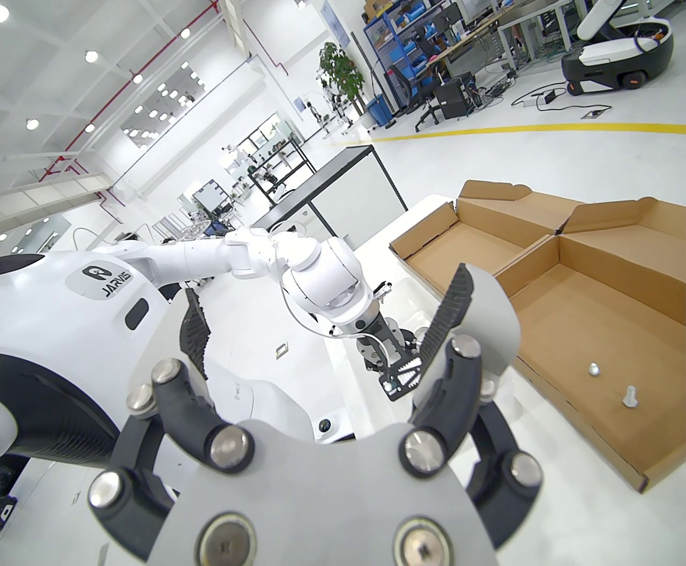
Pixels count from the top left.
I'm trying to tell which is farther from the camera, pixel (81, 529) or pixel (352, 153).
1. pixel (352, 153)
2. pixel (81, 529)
2
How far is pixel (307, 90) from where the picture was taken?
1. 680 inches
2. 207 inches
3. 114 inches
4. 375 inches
2
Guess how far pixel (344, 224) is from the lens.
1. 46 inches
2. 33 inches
1
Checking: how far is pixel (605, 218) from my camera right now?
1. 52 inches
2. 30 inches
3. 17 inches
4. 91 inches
3
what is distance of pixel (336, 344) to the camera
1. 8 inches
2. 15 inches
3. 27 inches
3
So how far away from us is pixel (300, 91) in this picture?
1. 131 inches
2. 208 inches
2
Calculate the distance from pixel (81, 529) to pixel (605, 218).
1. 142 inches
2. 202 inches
1
